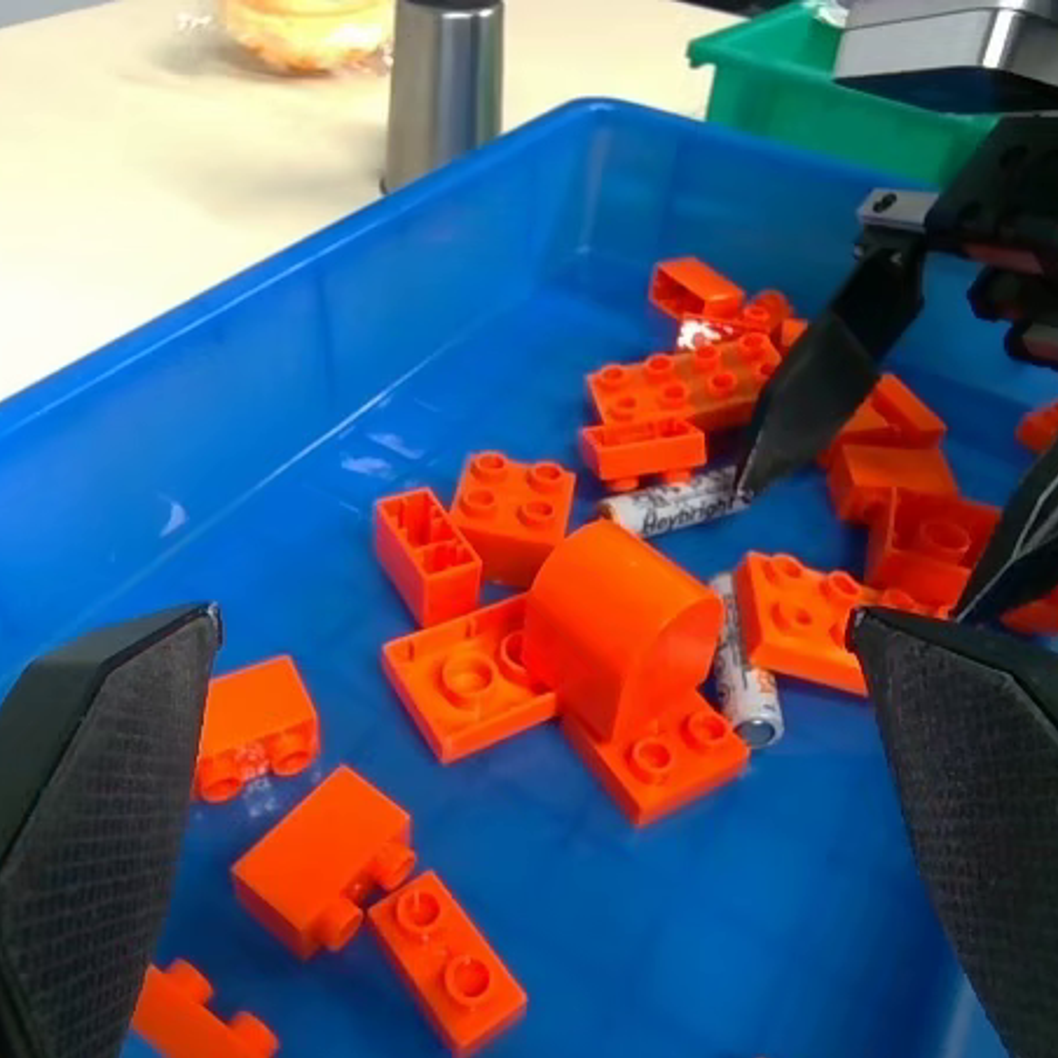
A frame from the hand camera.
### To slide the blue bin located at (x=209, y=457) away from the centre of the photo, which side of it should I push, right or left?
right

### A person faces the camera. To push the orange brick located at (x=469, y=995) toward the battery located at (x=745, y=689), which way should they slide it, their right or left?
left

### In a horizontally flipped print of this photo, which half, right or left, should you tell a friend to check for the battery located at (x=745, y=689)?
left

